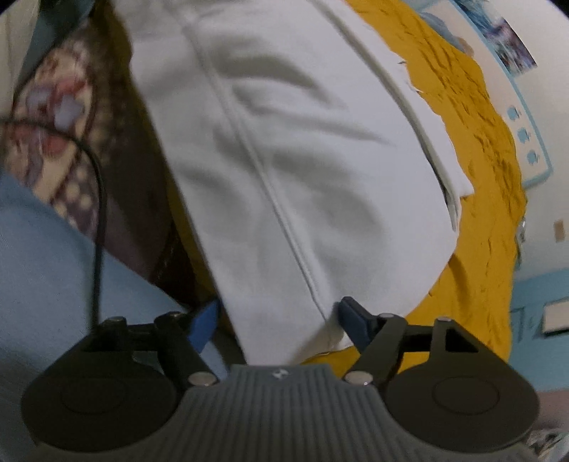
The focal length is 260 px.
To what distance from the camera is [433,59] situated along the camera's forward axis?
3.239 ft

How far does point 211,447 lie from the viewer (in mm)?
37

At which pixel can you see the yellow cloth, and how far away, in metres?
(473, 227), 0.517 metres

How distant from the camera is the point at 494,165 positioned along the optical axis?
105.1cm

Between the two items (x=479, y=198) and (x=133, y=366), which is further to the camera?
(x=479, y=198)

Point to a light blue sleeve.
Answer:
(43, 270)

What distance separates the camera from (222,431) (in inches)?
1.63

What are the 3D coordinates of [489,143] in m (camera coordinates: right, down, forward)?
(1.110, -0.524, 1.043)

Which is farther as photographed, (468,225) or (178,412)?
(468,225)

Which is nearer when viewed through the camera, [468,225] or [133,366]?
[133,366]

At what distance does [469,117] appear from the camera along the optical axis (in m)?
1.01

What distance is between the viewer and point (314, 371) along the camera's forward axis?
0.06 m

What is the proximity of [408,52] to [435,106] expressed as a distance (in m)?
0.34

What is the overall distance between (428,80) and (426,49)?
45.3 cm

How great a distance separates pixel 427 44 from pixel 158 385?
164.4 cm

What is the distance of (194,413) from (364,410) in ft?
0.12

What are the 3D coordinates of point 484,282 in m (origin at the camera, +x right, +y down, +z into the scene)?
(0.463, 0.097, 0.481)

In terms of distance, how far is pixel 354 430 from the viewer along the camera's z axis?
0.04m

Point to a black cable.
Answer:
[101,213]

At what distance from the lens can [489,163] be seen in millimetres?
1020
